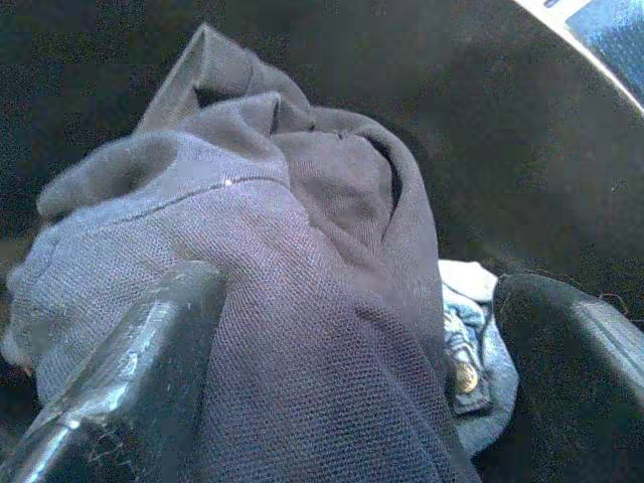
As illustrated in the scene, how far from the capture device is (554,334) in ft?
0.257

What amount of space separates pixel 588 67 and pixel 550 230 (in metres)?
0.092

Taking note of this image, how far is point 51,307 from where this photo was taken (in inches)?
4.11

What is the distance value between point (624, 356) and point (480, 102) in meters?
0.183

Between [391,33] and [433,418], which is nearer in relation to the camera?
[433,418]

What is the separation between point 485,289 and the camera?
0.250 meters

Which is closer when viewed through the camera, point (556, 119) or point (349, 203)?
point (349, 203)

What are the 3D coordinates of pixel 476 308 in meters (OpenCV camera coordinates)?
(0.085, 0.038, 0.230)

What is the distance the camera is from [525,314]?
9.0cm

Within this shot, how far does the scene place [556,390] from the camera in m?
0.078

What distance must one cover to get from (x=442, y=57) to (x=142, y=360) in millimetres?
210

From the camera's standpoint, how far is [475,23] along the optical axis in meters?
0.199

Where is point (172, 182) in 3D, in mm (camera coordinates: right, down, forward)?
(-48, -18, 129)

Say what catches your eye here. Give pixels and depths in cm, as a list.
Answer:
- dark cloth [302,262]: 11.2 cm

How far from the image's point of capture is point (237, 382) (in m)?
0.093

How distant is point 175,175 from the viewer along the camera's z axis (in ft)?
0.434

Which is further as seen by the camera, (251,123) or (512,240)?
(512,240)

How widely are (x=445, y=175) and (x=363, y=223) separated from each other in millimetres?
125
